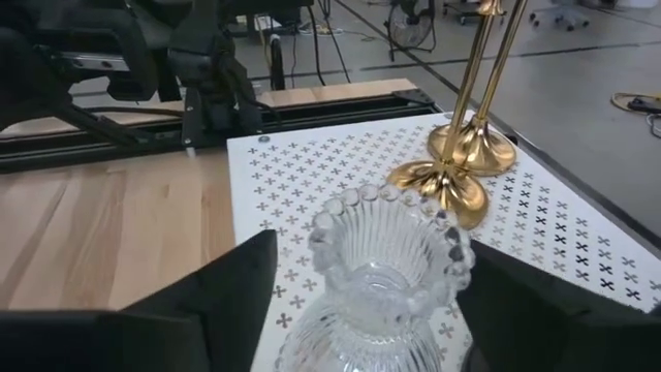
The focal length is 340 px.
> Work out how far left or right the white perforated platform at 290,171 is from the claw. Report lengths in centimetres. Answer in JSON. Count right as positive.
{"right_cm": -4.0}
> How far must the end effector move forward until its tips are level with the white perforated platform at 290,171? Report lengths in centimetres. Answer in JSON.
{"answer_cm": 13.8}
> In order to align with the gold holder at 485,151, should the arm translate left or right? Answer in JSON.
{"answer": "right"}
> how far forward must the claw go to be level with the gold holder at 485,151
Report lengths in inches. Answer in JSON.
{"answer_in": 5.8}
